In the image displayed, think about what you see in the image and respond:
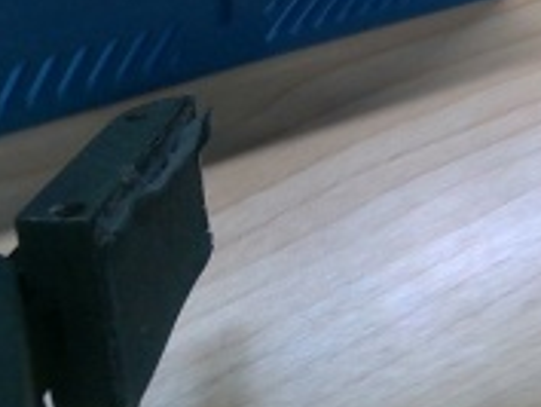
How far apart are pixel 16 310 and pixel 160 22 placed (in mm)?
95

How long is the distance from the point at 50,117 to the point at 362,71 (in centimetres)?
7.5

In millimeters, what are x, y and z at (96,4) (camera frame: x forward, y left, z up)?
(138, 35, 40)

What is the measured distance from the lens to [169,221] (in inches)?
3.33

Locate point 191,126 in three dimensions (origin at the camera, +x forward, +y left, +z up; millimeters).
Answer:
(91, 10, 10)

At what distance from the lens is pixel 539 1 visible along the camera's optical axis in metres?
0.181

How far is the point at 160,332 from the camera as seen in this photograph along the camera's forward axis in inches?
3.34

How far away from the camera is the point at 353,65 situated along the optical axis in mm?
170

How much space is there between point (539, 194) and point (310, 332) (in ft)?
0.206

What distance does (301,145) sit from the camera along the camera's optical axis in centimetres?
15.8

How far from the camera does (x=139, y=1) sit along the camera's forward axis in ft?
0.463

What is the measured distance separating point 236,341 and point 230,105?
0.059m

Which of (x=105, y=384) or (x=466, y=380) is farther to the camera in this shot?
(x=466, y=380)

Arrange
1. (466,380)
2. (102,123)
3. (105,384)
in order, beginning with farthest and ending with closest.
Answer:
(102,123), (466,380), (105,384)

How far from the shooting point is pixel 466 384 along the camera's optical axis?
0.128m

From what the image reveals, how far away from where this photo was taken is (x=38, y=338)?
0.073 metres

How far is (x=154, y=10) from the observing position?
0.144 metres

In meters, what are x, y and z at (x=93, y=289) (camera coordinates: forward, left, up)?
(0.070, 0.017, -0.008)

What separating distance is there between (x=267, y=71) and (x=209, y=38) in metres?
0.019

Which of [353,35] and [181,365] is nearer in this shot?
[181,365]

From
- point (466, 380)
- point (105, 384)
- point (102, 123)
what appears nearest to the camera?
point (105, 384)

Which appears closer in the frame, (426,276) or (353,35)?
(426,276)
